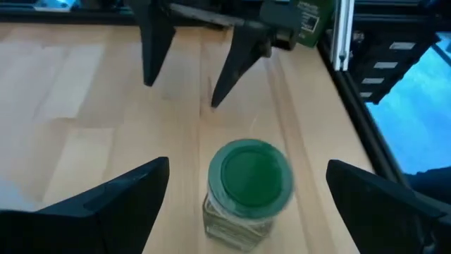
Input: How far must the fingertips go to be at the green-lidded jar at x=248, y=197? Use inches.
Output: 0.6
